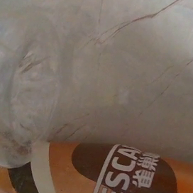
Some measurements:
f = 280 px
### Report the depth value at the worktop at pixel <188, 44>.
It's about 5.0 inches away.

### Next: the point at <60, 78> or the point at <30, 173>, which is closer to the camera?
The point at <30, 173> is closer to the camera.

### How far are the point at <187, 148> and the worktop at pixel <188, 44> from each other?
Close to 2.1 inches.

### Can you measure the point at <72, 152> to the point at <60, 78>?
Best guess: 1.7 inches.

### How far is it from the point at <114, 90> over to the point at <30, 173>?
About 2.2 inches apart.

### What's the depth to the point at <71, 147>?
I'd say 4.9 inches.

